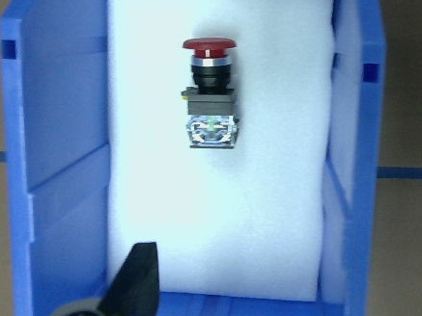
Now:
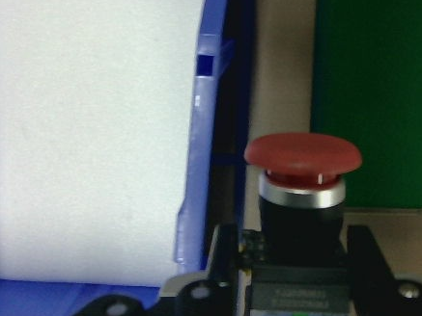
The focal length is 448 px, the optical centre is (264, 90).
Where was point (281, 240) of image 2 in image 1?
on the gripper
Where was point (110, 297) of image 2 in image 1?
on the gripper
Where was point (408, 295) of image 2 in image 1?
on the gripper
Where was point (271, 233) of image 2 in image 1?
on the gripper
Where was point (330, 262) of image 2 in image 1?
on the gripper
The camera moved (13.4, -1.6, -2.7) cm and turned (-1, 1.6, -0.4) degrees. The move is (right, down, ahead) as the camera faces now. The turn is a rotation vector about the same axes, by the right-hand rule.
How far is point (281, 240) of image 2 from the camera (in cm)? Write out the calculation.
Same point in image 1: it moves with the camera, so can't triangulate
Depth by eye ~ 14.2 cm
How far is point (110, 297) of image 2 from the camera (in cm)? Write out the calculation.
Same point in image 1: it moves with the camera, so can't triangulate
Depth by eye ~ 10.7 cm
